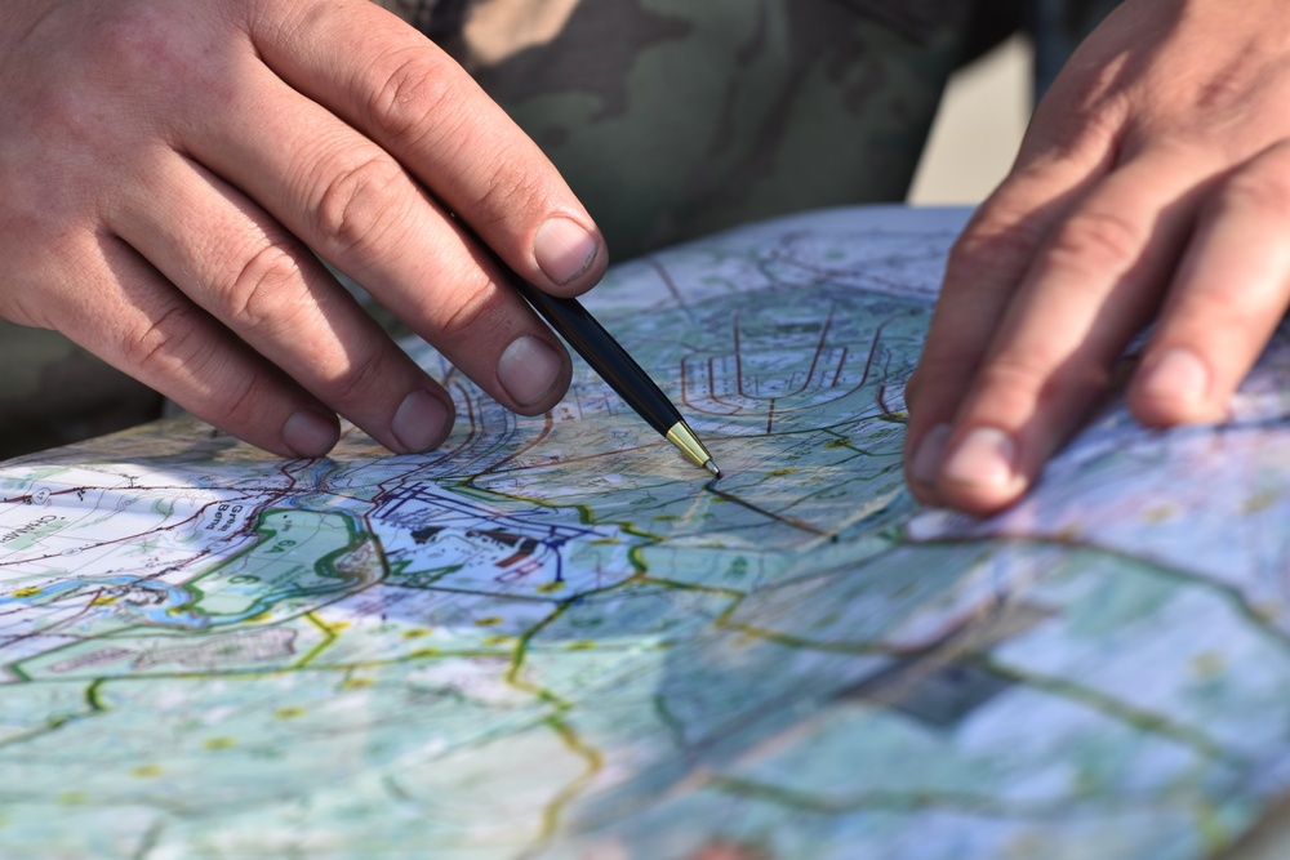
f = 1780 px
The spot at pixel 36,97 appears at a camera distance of 30.4 cm.
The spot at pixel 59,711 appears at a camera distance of 23.6 cm.
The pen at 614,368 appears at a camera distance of 29.9 cm.
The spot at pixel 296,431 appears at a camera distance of 31.1 cm.
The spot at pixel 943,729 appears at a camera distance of 20.2 cm.
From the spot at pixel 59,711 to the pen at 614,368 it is 10.7 cm.
